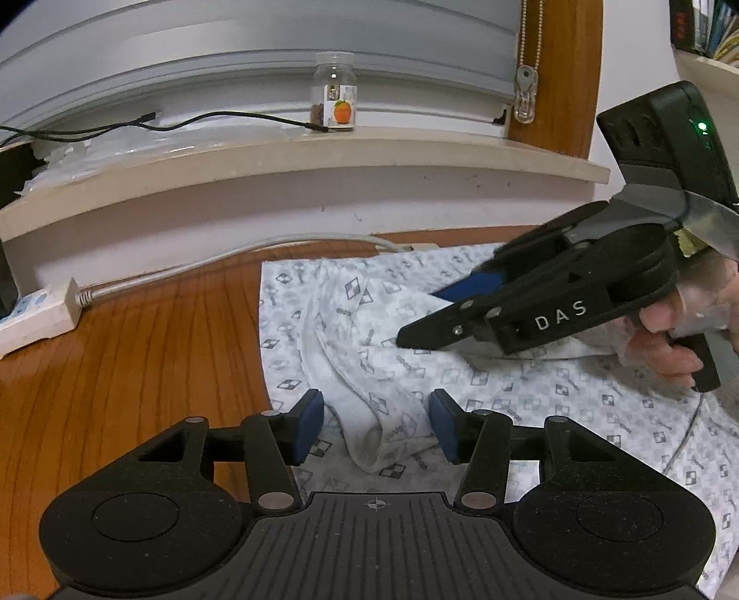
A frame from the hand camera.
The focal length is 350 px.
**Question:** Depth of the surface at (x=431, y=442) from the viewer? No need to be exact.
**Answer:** 14 centimetres or so.

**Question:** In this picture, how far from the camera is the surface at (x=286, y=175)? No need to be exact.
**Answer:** 30 centimetres.

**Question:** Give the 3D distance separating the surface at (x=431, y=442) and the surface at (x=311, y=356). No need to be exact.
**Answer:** Straight line: 8 centimetres.

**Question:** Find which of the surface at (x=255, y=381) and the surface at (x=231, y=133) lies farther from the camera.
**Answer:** I think the surface at (x=231, y=133).

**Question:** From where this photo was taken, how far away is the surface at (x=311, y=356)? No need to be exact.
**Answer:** Close to 19 centimetres.

